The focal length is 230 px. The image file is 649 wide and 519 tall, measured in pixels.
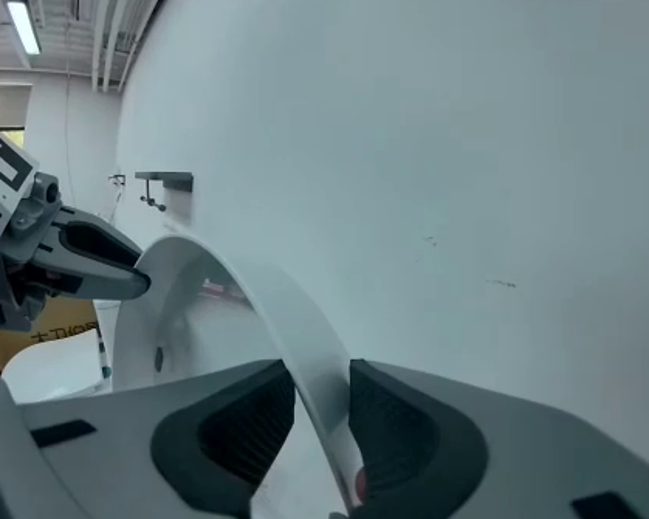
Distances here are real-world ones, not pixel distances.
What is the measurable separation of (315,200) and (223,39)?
1.651 ft

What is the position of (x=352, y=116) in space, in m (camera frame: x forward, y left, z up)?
(0.227, -0.030, 0.153)

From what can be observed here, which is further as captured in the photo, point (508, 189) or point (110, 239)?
point (110, 239)

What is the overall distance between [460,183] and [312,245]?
0.176 m

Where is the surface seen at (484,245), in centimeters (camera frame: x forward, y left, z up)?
(16.7, -12.8, 1.0)

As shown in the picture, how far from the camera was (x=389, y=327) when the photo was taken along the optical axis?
23.0 cm

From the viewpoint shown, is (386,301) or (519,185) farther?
(386,301)

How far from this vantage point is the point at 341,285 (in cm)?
26.3

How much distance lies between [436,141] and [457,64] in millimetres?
76

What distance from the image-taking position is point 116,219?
2.054m

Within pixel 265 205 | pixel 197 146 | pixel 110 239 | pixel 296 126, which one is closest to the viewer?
pixel 110 239

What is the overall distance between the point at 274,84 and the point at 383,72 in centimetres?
18.3

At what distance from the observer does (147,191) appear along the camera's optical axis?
55.1 centimetres

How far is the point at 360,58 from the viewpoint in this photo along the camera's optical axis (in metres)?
0.208

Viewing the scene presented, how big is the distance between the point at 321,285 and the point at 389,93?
0.735ft

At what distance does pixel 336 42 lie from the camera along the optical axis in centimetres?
22.2

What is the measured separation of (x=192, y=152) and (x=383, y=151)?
0.513 m

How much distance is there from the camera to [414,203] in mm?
200

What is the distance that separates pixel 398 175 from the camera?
20.5 centimetres

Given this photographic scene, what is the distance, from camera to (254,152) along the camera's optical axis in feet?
1.121

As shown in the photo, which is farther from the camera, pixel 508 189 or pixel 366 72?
pixel 366 72

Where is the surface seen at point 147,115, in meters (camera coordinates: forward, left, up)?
(0.917, 0.915, 0.735)

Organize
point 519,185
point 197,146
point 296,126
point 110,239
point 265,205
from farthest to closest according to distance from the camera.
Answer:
1. point 197,146
2. point 265,205
3. point 296,126
4. point 110,239
5. point 519,185
